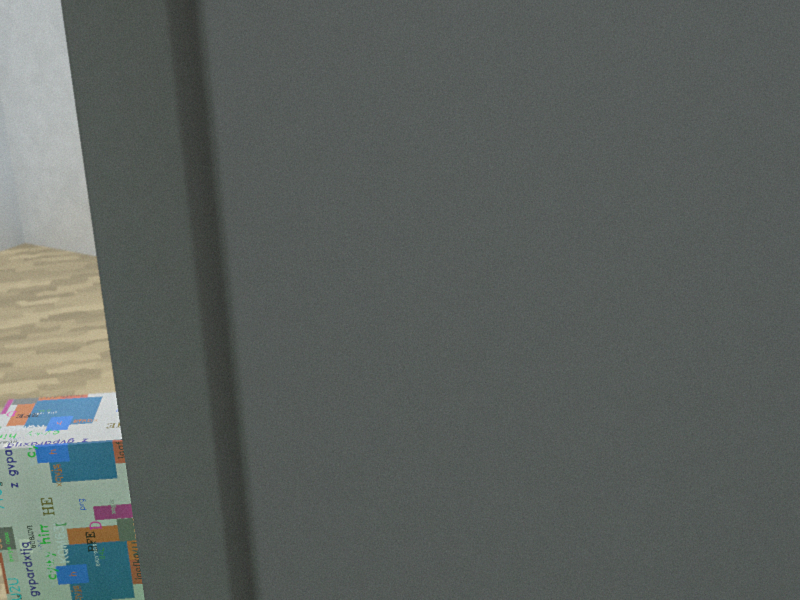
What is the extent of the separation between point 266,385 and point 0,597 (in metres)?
2.478

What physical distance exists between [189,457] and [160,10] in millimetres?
77

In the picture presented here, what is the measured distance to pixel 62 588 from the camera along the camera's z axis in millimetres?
664

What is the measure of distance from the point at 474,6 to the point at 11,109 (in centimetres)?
473.2

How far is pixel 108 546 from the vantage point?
2.154 ft

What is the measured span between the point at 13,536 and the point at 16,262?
410.0 cm

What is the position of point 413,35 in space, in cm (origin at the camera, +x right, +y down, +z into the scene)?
(0.2, -3.2, 13.7)

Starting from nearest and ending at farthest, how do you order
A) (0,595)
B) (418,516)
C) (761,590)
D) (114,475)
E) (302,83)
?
(302,83), (418,516), (761,590), (114,475), (0,595)

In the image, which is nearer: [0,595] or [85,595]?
[85,595]

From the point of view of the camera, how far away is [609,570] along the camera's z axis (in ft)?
0.574

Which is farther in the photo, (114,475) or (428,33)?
(114,475)

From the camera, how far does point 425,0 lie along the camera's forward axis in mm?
136

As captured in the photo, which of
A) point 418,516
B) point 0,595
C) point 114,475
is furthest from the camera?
point 0,595

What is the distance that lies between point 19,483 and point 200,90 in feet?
1.810

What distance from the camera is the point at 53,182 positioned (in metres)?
4.558

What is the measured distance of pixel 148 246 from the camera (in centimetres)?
19.6

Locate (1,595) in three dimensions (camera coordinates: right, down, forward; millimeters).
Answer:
(-839, 622, 2408)

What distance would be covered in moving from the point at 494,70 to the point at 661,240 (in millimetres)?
36

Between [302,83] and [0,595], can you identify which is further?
[0,595]

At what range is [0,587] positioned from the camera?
2.435 m

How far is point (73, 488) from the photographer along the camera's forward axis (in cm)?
64.2

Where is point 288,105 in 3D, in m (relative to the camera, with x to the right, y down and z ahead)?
(-0.013, -0.023, 0.135)

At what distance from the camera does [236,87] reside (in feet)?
0.434
